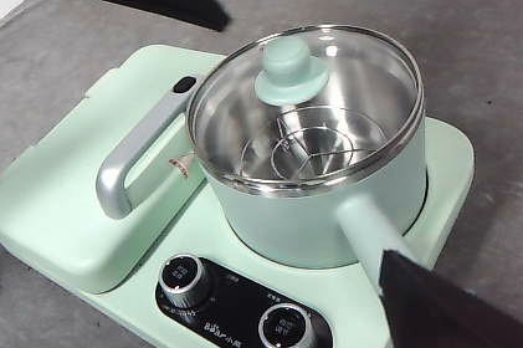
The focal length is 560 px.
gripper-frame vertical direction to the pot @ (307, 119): Down.
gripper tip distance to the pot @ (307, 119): 11.4in.
